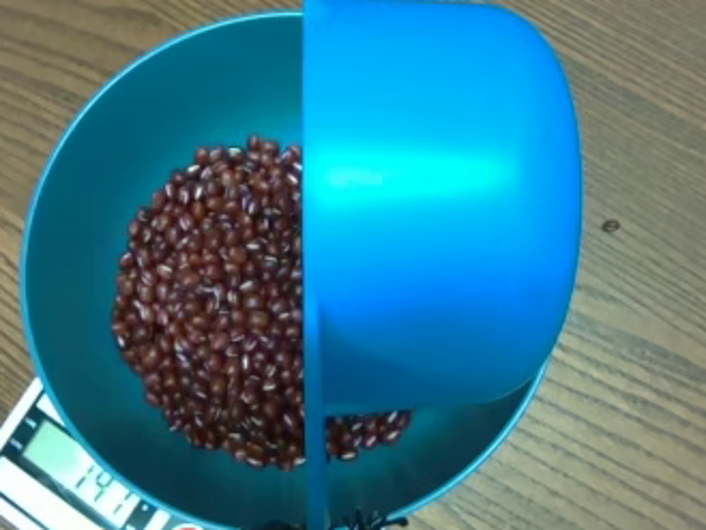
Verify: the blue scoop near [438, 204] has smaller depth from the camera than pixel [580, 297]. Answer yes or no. Yes
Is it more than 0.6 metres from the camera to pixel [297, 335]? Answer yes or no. No
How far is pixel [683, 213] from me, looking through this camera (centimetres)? About 33.2 centimetres
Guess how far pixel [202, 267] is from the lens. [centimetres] About 26.0 centimetres
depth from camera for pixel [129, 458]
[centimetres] About 21.2 centimetres
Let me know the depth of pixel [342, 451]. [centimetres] About 25.2 centimetres
